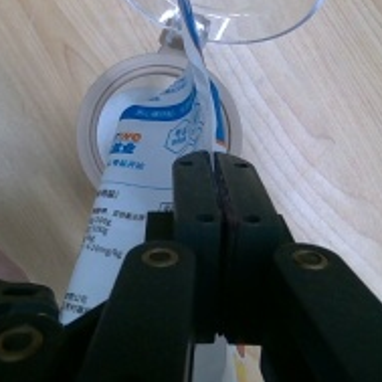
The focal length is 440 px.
- the point at (x=198, y=164) camera depth: 11.8 centimetres
- the point at (x=362, y=302) distance from viewpoint: 6.5 centimetres
- camera proximity the point at (x=41, y=118) vs the point at (x=172, y=73): The point at (x=172, y=73)
- nearer of the point at (x=47, y=84) and the point at (x=0, y=296): The point at (x=0, y=296)
- Euclidean distance the point at (x=198, y=164) to the point at (x=47, y=84): 20.2 centimetres
